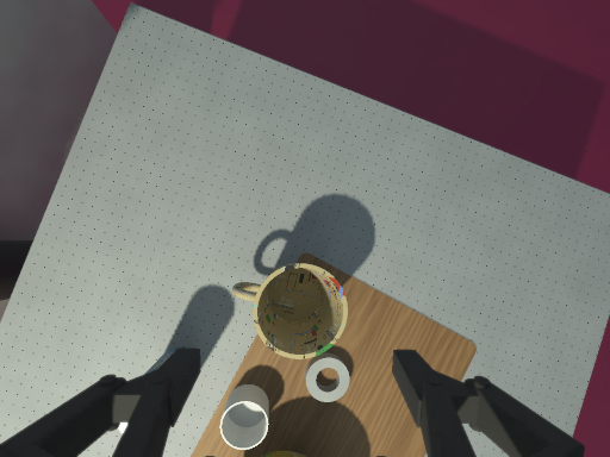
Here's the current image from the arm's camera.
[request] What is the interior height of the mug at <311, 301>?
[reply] 0.11 m
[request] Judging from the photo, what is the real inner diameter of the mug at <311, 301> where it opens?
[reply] 0.09 m
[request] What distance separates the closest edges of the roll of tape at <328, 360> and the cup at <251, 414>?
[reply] 0.06 m
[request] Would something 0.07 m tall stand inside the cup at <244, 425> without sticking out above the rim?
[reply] no
